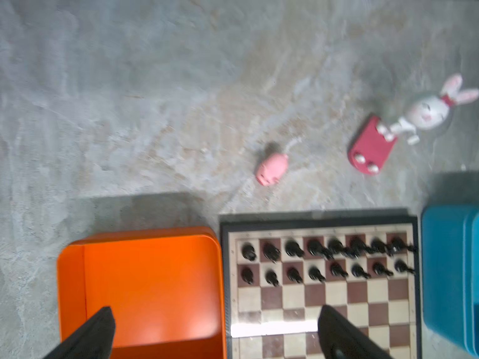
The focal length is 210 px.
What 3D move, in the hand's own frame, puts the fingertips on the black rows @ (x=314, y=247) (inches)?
right 5.4 inches / down 4.1 inches / forward 6.5 inches
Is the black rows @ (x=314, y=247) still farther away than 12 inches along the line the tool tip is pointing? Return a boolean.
false
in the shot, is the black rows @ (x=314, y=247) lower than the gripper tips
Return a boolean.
false
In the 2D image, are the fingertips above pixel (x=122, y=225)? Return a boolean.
false
